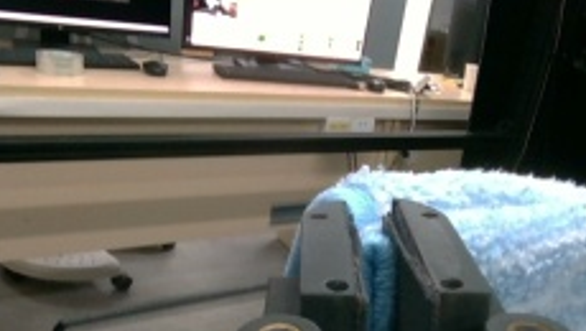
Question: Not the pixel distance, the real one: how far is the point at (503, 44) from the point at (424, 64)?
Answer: about 401.4 cm

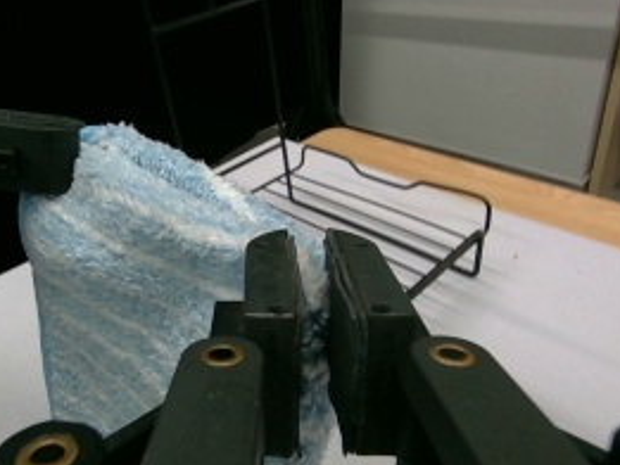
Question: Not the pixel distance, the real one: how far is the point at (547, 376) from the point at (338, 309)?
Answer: about 26.8 cm

